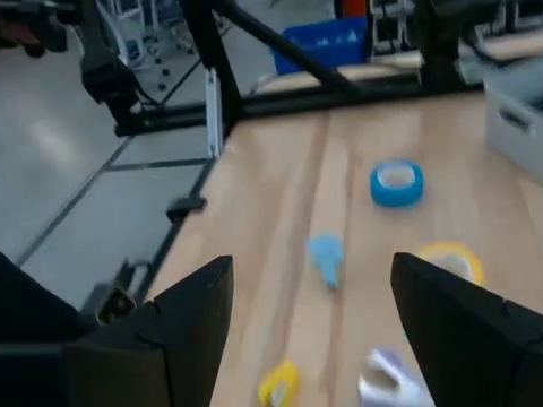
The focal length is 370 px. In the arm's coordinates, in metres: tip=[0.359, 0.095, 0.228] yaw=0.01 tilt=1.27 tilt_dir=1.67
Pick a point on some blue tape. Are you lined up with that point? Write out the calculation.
Blue tape: at (396, 175)
Going straight down, the gripper lands: below the image
Error right in the image ≈ 0.083 m
Error up in the image ≈ 0.297 m
Image right, in the arm's axes = (cos(yaw), sin(yaw)) = (cos(0.01), sin(0.01)) = (1.000, 0.010)
Image up, in the arm's axes = (-sin(yaw), cos(yaw)) = (-0.010, 1.000)
Move = error right · image right + error up · image up = 0.083 · (1.000, 0.010) + 0.297 · (-0.010, 1.000) = (0.080, 0.298) m
Target = tip + move = (0.359, 0.095) + (0.080, 0.298) = (0.439, 0.393) m
Length of the move = √(0.080² + 0.298²) = 0.309 m
Lined up (within 0.02 m)? 0.309 ≥ 0.02, so no
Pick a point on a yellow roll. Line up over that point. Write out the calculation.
Yellow roll: at (451, 256)
Going straight down, the gripper lands: below the image
Error right in the image ≈ 0.102 m
Error up in the image ≈ 0.165 m
Image right, in the arm's axes = (cos(yaw), sin(yaw)) = (cos(0.01), sin(0.01)) = (1.000, 0.010)
Image up, in the arm's axes = (-sin(yaw), cos(yaw)) = (-0.010, 1.000)
Move = error right · image right + error up · image up = 0.102 · (1.000, 0.010) + 0.165 · (-0.010, 1.000) = (0.100, 0.166) m
Target = tip + move = (0.359, 0.095) + (0.100, 0.166) = (0.459, 0.261) m
Length of the move = √(0.100² + 0.166²) = 0.194 m
Lined up before the move (within 0.02 m)? 0.194 ≥ 0.02, so no
